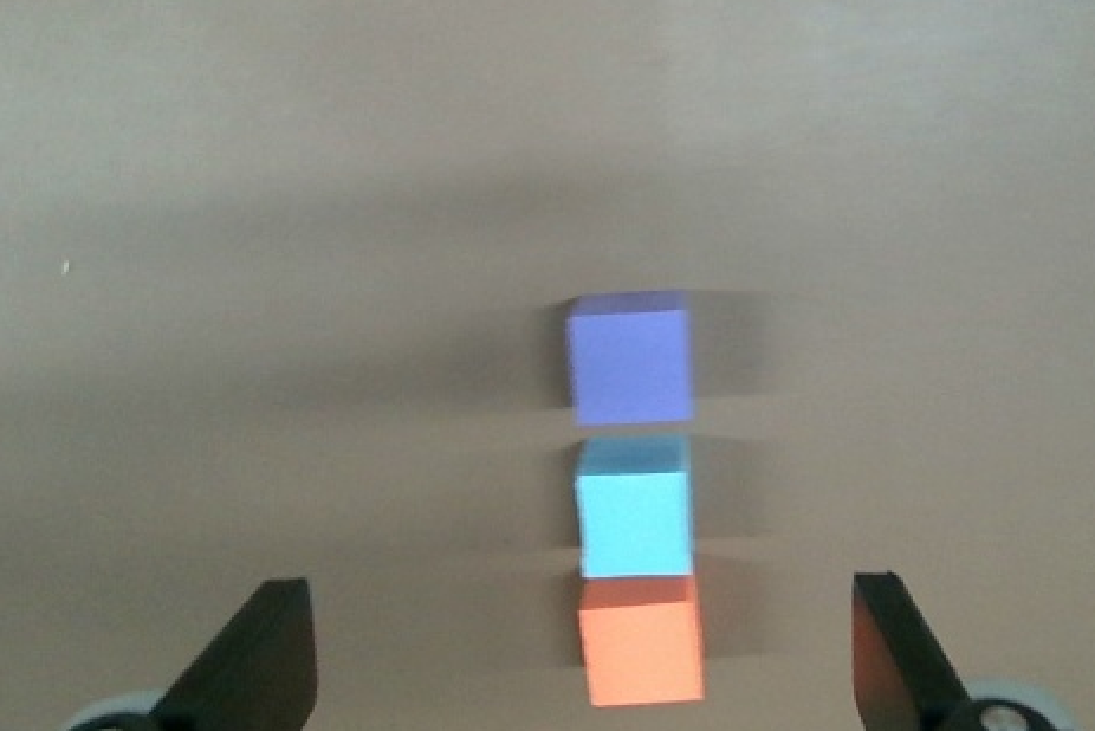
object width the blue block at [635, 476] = 6.1 cm.
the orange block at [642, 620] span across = 6.6 cm.
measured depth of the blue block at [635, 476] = 49.1 cm.
